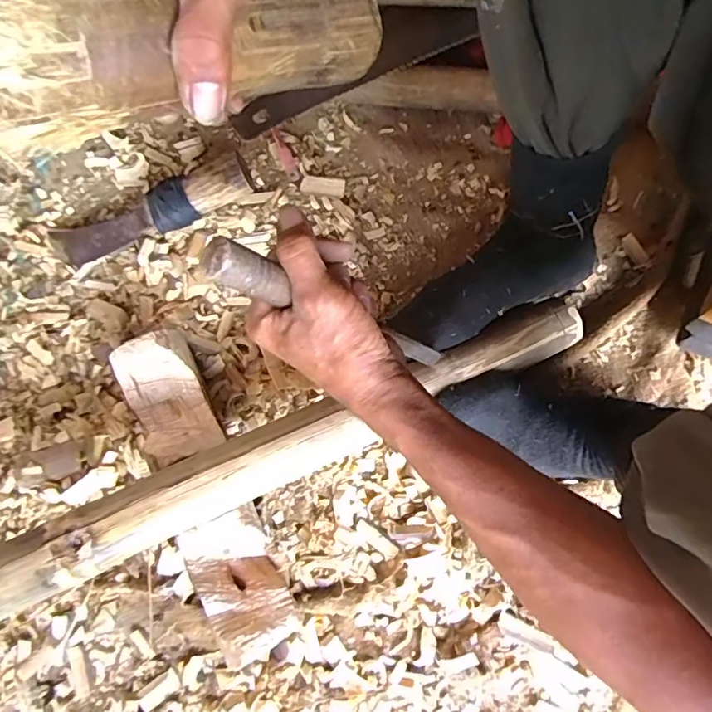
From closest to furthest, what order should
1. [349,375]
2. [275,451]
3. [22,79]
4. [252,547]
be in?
[22,79], [349,375], [275,451], [252,547]

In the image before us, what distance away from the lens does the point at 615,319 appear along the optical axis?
51.5 cm

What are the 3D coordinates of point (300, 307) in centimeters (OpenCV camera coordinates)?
(-3.3, -2.9, 29.8)

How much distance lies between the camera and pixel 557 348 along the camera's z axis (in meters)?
0.497

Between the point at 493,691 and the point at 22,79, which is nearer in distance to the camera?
the point at 22,79

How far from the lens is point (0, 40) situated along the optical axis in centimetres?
19.2

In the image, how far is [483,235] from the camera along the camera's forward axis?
556 mm

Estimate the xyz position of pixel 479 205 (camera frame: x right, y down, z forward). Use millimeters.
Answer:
(137, -168, 560)

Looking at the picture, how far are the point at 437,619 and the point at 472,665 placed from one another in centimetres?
4.6

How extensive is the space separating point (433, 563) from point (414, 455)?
0.799 feet

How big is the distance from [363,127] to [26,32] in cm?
43.1

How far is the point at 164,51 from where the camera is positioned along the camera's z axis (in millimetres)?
227

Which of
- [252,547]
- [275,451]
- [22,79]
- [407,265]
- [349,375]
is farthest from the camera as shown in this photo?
[407,265]

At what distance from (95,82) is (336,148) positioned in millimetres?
390

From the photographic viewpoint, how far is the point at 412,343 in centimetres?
41.9

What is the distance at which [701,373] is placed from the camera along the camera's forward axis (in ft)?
1.711

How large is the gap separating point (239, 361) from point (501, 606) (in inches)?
13.77

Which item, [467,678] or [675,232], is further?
[675,232]

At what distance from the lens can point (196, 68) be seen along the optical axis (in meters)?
0.227

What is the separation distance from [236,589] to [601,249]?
505 millimetres

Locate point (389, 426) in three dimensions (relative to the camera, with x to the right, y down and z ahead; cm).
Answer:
(2.0, 4.2, 29.8)

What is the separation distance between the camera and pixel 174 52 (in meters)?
0.224

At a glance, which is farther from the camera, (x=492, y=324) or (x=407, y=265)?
(x=407, y=265)
